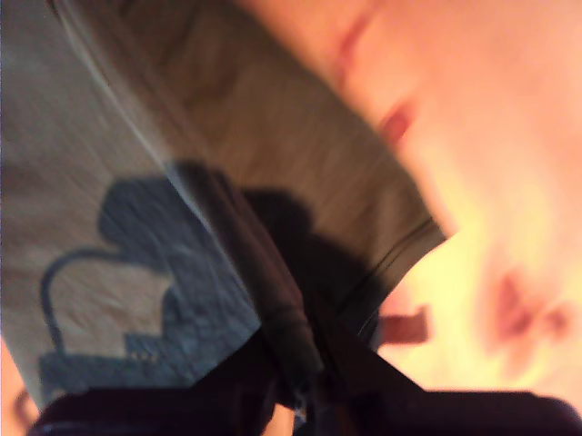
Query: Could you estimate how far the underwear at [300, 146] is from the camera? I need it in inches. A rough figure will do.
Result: Maybe 10 in.
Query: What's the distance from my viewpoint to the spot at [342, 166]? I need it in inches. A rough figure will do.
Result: I'd estimate 10 in.
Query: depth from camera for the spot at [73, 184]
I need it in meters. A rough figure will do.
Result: It's about 0.19 m away.
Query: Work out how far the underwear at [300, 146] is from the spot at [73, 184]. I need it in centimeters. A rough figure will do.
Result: Somewhere around 13 cm.
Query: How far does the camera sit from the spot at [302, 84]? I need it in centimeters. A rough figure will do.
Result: Estimated at 27 cm.
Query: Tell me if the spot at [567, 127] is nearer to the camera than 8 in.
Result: no
